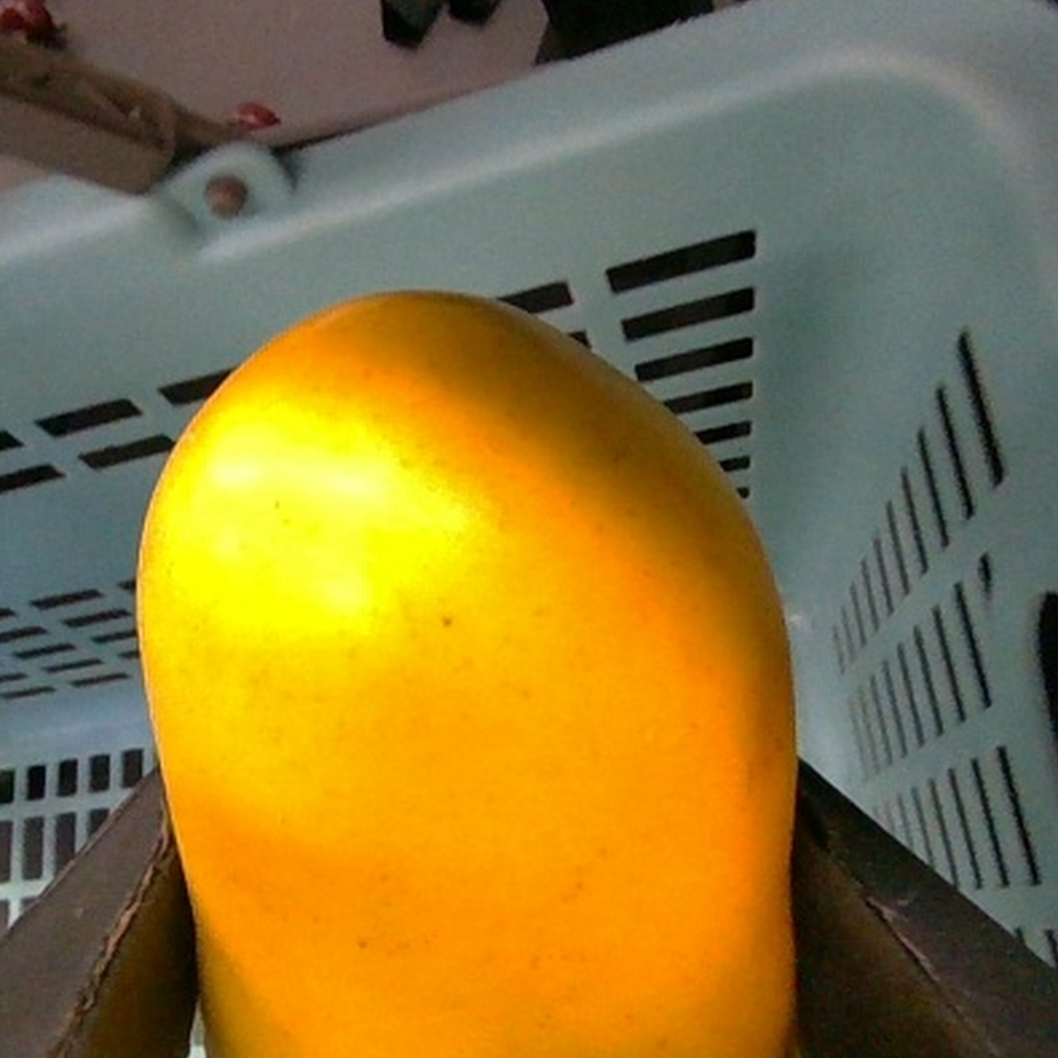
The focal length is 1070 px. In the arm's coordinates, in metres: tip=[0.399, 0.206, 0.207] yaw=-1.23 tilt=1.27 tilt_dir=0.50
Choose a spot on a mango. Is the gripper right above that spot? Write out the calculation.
Mango: pixel (467, 786)
Going straight down, the gripper lands at: (483, 793)
Offset right in the image ≈ 0.010 m
Offset up in the image ≈ -0.015 m
Image right, in the arm's axes = (cos(yaw), sin(yaw)) = (cos(-1.23), sin(-1.23)) = (0.334, -0.942)
Image up, in the arm's axes = (-sin(yaw), cos(yaw)) = (0.942, 0.334)
Move = offset right · image right + offset up · image up = 0.010 · (0.334, -0.942) + (-0.015) · (0.942, 0.334) = (-0.011, -0.014) m
Target = tip + move = (0.399, 0.206) + (-0.011, -0.014) = (0.388, 0.192) m
Distance to move = √((-0.011)² + (-0.014)²) = 0.018 m
Lined up (within 0.02 m)? 0.018 < 0.02, so yes
